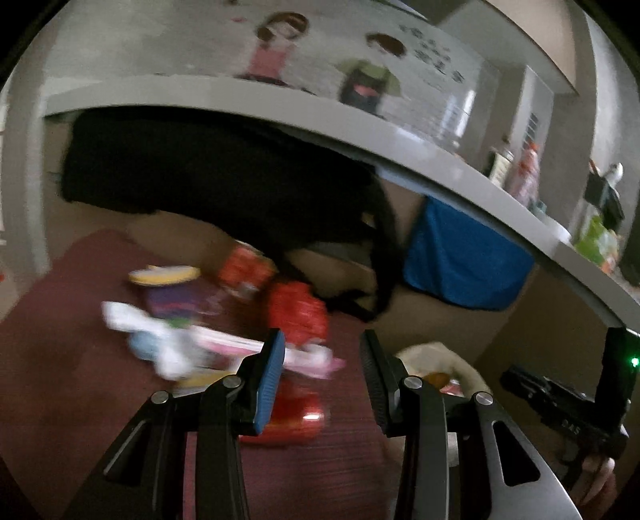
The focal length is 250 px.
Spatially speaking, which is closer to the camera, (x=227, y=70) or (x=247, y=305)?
(x=247, y=305)

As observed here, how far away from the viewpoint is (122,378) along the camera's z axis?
18.9 centimetres

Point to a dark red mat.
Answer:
(80,379)

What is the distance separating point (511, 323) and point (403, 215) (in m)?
0.445

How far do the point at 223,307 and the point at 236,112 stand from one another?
0.293 m

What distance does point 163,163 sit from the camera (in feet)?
1.002

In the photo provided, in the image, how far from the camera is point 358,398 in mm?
294

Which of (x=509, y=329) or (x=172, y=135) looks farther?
(x=509, y=329)

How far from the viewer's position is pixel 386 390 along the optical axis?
7.3 centimetres

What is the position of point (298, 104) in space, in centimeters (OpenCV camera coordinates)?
(-3.1, -22.4, 27.6)

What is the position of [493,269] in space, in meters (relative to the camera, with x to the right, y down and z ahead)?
(0.357, -0.001, 0.418)

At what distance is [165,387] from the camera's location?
0.210 m

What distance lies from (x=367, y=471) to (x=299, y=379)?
14.8 cm

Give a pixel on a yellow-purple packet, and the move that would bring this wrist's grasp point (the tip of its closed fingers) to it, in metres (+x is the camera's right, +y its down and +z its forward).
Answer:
[168,280], offset (-0.210, -0.021, 0.162)

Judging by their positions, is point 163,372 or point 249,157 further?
point 249,157

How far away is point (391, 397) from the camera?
0.070 metres

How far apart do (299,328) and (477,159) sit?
1023 millimetres

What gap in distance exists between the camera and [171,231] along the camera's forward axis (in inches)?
15.18

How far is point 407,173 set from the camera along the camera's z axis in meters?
0.347
